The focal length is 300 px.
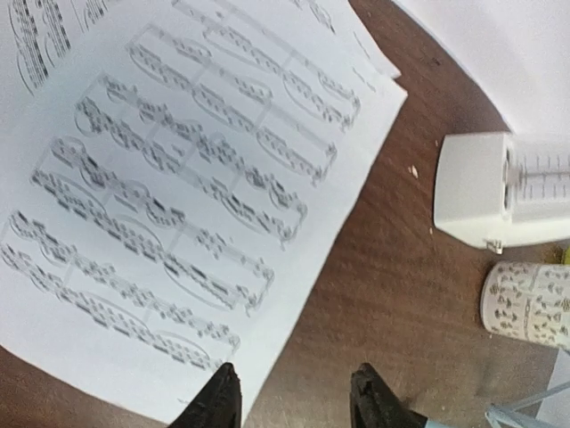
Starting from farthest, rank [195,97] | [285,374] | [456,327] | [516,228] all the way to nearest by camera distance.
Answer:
1. [456,327]
2. [516,228]
3. [285,374]
4. [195,97]

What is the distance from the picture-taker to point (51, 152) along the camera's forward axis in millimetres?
126

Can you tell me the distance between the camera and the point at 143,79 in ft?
0.486

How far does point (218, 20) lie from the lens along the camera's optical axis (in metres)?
0.167

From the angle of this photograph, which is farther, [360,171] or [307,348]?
[360,171]

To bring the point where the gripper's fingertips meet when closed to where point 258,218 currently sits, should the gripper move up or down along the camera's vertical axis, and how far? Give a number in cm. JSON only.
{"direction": "up", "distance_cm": 5.6}

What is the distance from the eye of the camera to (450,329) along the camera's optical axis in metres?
0.265

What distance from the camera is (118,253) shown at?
0.143 metres

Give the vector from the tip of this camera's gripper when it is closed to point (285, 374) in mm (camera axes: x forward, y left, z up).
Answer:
(92, 6, -49)

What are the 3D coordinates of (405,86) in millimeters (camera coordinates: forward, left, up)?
(241, -103, 124)

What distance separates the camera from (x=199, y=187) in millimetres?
164

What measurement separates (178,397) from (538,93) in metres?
0.506

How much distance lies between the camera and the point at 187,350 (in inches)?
6.24

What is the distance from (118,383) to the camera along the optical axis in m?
0.139

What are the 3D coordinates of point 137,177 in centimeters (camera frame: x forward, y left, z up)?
(14.9, 8.5, 2.5)

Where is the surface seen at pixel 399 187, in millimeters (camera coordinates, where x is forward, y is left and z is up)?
(231, -86, 29)

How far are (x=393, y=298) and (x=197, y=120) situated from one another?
0.193m

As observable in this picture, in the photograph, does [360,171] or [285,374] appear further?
[360,171]

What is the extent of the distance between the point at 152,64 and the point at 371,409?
19.8 centimetres

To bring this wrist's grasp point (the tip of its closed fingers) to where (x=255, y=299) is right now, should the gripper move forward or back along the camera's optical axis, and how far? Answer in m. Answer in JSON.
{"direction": "forward", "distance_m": 0.084}

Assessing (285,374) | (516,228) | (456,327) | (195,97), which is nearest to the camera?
(195,97)

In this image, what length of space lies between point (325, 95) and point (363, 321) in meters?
0.168

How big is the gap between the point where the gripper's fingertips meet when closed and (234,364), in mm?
93

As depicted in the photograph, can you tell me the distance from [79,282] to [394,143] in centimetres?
24.3

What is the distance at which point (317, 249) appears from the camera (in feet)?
0.645

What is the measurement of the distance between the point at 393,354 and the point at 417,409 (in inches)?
3.58

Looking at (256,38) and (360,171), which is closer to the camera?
(256,38)
